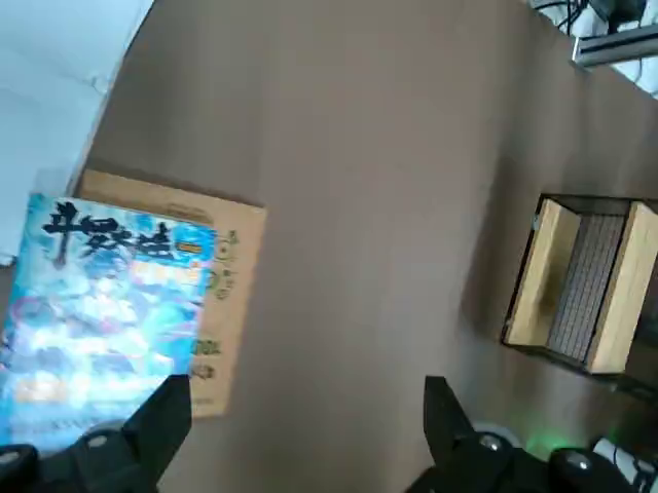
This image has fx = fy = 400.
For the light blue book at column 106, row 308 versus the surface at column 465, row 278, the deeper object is the surface at column 465, row 278.
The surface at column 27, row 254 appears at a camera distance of 30.4 cm.
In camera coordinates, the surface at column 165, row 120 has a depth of 36.9 cm.
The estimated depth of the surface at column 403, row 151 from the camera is 54.0 cm.
